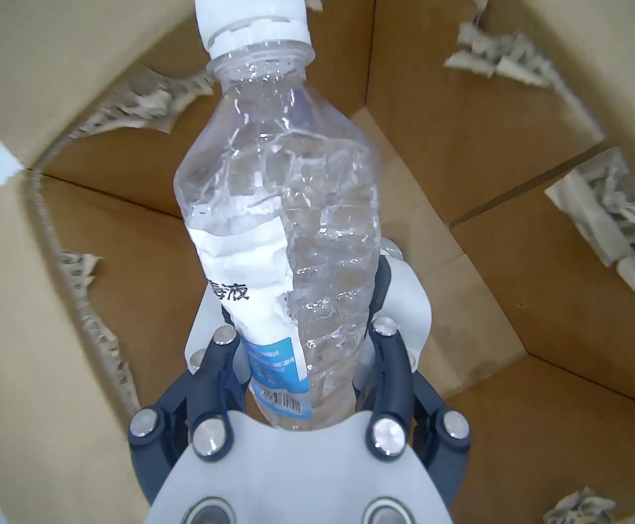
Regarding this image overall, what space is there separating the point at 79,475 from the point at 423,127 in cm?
28.8

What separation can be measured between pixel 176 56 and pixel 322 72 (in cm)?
10.3

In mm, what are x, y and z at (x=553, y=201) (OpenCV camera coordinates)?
(111, -28, 109)

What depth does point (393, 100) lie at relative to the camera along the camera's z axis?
19.2cm

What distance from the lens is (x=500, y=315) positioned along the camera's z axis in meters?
0.223

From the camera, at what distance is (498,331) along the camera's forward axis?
22.2 cm

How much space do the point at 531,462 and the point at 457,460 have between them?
116 mm

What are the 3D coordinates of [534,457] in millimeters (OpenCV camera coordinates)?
(125, 112, 127)

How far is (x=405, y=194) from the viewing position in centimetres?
24.6

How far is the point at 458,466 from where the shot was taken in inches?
2.58

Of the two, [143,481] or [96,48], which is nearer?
[143,481]

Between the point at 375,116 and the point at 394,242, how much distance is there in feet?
0.423

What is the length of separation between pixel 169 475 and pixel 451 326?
241 mm

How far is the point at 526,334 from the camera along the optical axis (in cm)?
20.0

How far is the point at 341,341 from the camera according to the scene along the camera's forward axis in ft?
0.289

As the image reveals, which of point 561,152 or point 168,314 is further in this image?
point 168,314

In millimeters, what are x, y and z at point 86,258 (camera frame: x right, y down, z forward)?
(-134, -1, 132)

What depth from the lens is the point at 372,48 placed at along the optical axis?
0.176 m

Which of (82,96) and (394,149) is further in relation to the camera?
(394,149)

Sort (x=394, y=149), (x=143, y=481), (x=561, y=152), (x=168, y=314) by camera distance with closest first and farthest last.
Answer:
(x=143, y=481)
(x=561, y=152)
(x=168, y=314)
(x=394, y=149)

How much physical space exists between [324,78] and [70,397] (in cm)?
25.2

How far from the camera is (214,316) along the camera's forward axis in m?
0.099

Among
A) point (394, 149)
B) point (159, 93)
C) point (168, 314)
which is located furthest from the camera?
point (394, 149)
